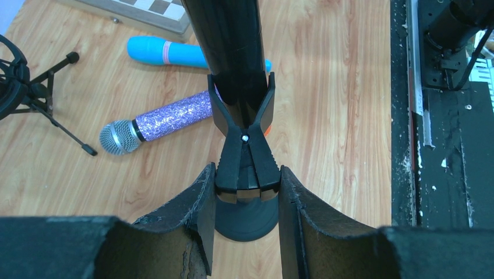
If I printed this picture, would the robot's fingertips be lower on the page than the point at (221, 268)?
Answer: No.
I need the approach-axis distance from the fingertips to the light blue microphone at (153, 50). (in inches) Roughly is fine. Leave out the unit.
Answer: 11
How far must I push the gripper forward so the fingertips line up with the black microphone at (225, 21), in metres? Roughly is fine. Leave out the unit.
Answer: 0.04
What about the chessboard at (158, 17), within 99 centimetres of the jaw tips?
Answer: Yes.
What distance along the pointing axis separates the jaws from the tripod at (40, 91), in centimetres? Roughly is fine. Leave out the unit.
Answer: 20
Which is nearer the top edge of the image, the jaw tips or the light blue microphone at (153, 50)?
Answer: The light blue microphone at (153, 50).
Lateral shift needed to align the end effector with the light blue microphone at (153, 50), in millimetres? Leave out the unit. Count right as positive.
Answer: -158
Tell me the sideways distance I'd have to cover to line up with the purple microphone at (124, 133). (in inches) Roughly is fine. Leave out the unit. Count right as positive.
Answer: -7
